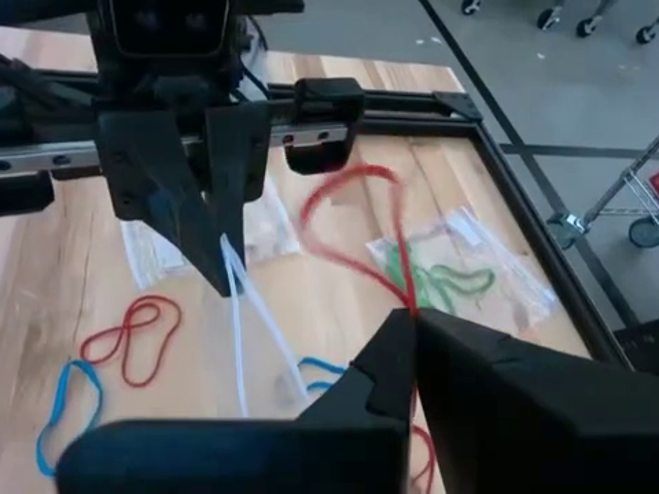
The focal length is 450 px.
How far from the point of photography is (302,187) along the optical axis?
1.648 feet

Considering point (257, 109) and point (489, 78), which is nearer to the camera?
point (257, 109)

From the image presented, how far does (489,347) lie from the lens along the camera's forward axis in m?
0.072

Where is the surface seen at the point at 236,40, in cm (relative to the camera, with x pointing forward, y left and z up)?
(20.6, 4.2, 9.4)

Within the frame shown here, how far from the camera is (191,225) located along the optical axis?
178 millimetres

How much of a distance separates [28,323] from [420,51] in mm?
2411

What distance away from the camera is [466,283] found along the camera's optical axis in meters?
0.456

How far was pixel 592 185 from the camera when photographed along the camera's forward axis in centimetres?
186.5

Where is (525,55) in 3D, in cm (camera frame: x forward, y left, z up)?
(259.2, -118.4, 115.9)

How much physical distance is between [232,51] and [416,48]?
2.450 meters

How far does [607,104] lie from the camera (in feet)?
7.854

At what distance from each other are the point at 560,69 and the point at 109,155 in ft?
9.815

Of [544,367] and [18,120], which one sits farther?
[18,120]

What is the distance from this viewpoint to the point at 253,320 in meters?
0.391

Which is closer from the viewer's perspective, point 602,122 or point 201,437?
point 201,437

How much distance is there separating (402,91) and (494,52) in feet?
7.443

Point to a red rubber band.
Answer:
(365,235)

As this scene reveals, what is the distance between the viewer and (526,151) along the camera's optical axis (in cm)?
194.0
